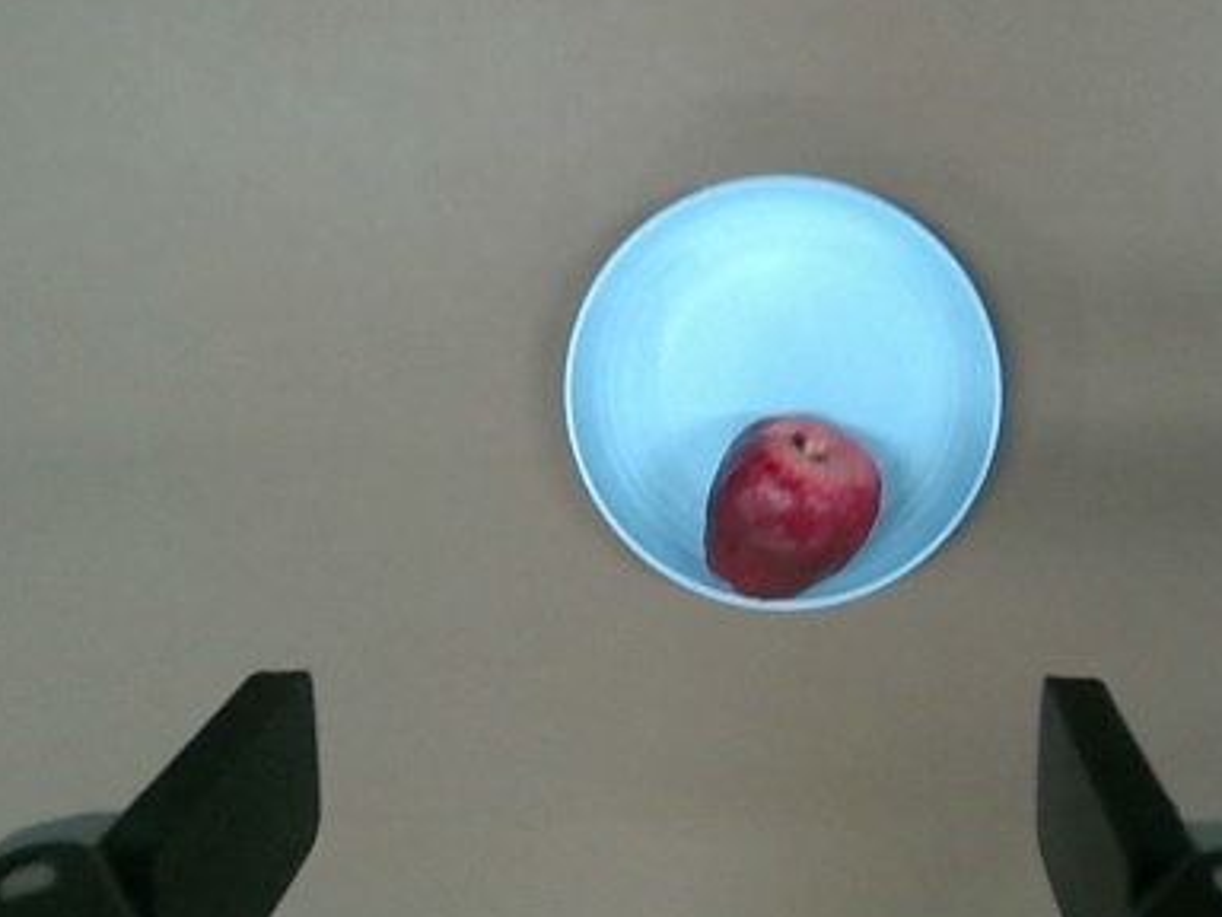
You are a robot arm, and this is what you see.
Query: Suppose you trimmed away the right half of the picture. Would most of the apple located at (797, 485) remain?
Result: no
Query: If the apple were dragged vertically to the bottom of the photo, would the bottom-left quarter contain it?
Result: no
